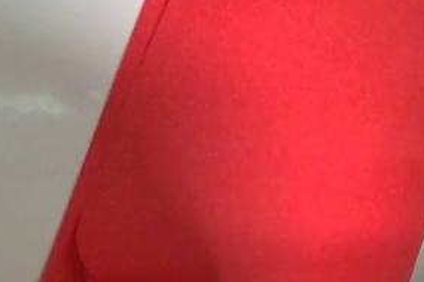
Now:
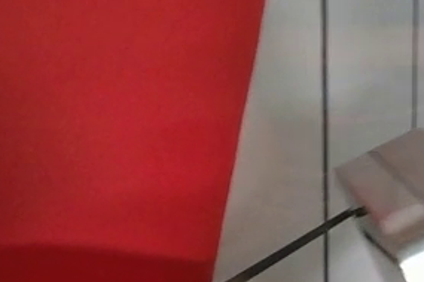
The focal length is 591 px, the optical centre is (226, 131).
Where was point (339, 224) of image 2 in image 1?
out of view
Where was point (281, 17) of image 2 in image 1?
out of view
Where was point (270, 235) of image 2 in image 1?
out of view
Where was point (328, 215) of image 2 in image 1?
out of view
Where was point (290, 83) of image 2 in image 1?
out of view
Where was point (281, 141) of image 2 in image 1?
out of view
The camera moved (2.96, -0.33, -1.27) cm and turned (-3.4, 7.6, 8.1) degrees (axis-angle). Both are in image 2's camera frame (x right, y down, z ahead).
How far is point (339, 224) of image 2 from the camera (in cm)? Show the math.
In image 1: out of view, so can't triangulate
Depth by eye ≈ 23.2 cm
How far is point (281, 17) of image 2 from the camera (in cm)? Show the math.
In image 1: out of view, so can't triangulate
Depth by eye ≈ 18.7 cm
